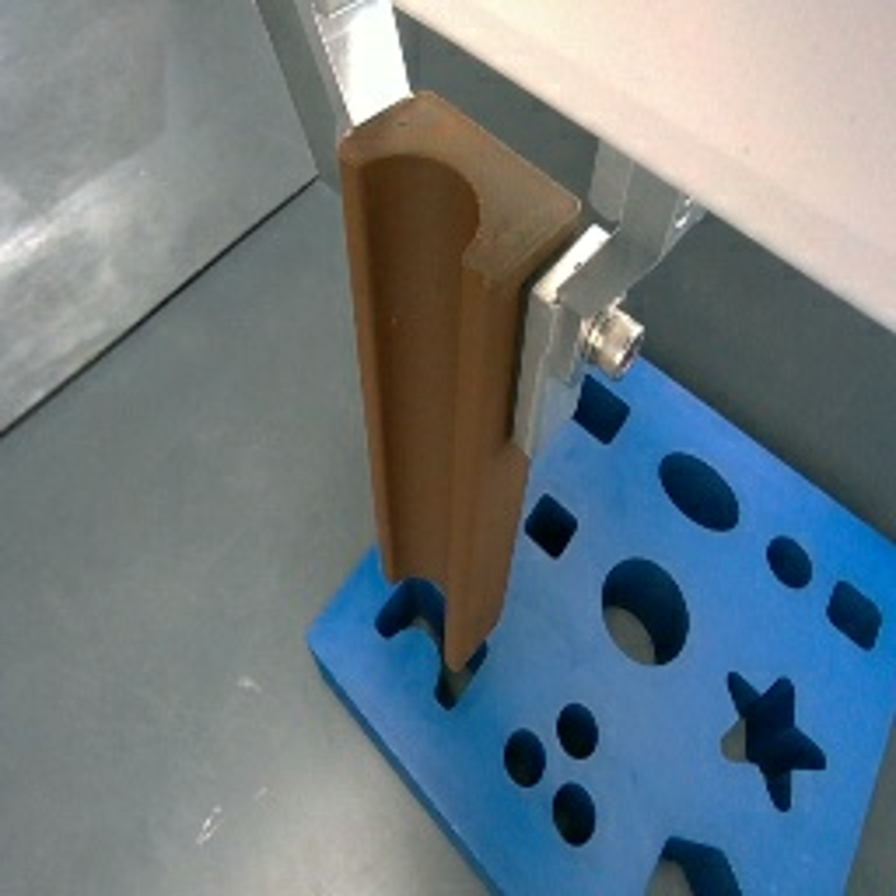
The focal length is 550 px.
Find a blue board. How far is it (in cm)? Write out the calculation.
Pixel: (673, 582)
Edge pixels: (459, 841), (856, 520)
Apparent size = sqrt((856 - 459)^2 + (841 - 520)^2) = 511 px
Physical size: about 24.5 cm
Depth = focal length * physical size / apparent size = 550 * 24.5 / 511 = 26.4 cm
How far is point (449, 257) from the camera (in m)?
0.132
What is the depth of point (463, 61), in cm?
36.2
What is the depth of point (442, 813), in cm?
23.5
